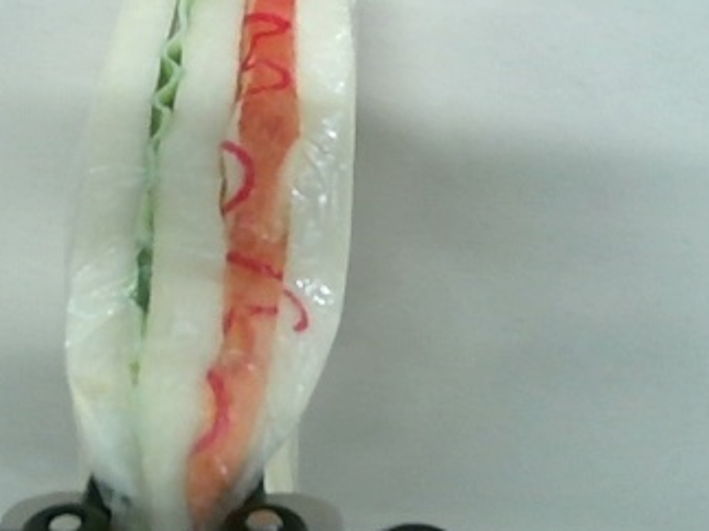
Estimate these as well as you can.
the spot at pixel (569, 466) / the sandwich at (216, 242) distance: 18.7 cm
